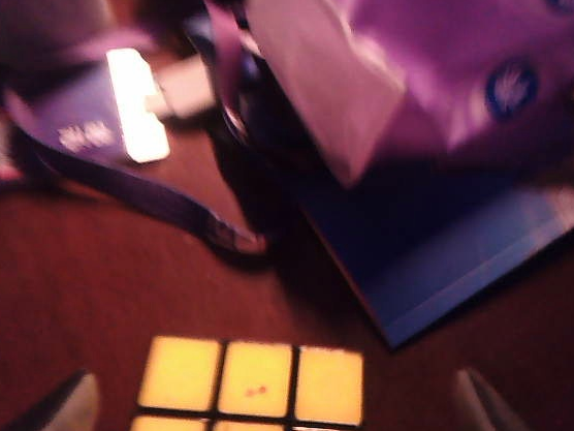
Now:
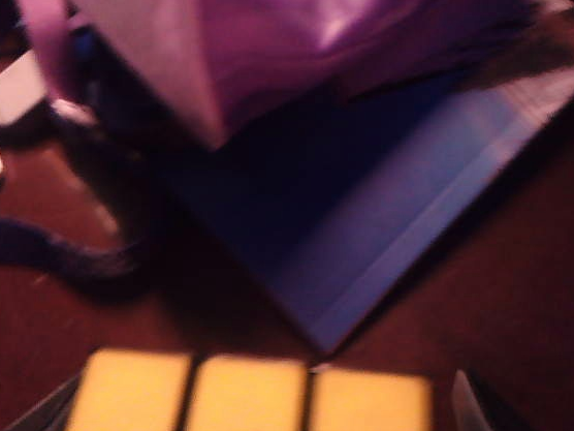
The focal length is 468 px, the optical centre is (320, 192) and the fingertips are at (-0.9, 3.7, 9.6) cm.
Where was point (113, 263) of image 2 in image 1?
[251, 243]
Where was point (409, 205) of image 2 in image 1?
[468, 260]
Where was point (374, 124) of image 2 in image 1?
[453, 195]
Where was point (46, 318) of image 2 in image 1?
[193, 270]
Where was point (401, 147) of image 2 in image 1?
[469, 217]
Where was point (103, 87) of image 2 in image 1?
[255, 103]
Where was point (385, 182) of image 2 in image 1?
[454, 239]
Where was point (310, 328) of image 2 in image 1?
[384, 329]
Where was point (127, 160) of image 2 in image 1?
[268, 170]
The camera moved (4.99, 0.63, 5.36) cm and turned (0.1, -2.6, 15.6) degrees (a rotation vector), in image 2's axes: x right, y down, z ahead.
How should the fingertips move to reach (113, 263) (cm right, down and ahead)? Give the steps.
Match in image 1: (251, 243)
Lens distortion: small
Without the rotation = (251, 243) rotated by (-0.1, 2.6, -15.6) degrees = (289, 257)
Shift in x = 289 - 113 = 176 px
Pixels from centre = 289 - 320 = -31 px
Depth = (focal length * move right - pixels from centre * move ahead) / shift = (468 * 4.99 - (-31) * 5.36) / 176 = (2335.32 - (-166.16)) / 176 = 2501.48 / 176 = 14.2 cm
Right of the camera = (x - centre x) * depth / focal length = (113 - 320) * 14.2 / 468 = -6.3 cm
Down from the camera = (y - centre y) * depth / focal length = (263 - 192) * 14.2 / 468 = 2.2 cm
Offset = (right, down, depth) - fingertips = (-6.3, 2.2, 14.2) - (-0.9, 3.7, 9.6) = (-5.4, -1.5, 4.6) cm
Between the fingers? no
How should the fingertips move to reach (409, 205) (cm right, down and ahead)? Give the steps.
Match in image 1: (468, 260)
Lens distortion: small
Without the rotation = (468, 260) rotated by (-0.1, 2.6, -15.6) degrees = (505, 216)
Shift in x = 505 - 409 = 96 px
Pixels from centre = 505 - 320 = 185 px
Depth = (focal length * move right - pixels from centre * move ahead) / shift = (468 * 4.99 - 185 * 5.36) / 96 = (2335.32 - 991.6) / 96 = 1343.72 / 96 = 14.0 cm
Right of the camera = (x - centre x) * depth / focal length = (409 - 320) * 14.0 / 468 = 2.7 cm
Down from the camera = (y - centre y) * depth / focal length = (205 - 192) * 14.0 / 468 = 0.4 cm
Offset = (right, down, depth) - fingertips = (2.7, 0.4, 14.0) - (-0.9, 3.7, 9.6) = (3.6, -3.3, 4.4) cm
Between the fingers? no
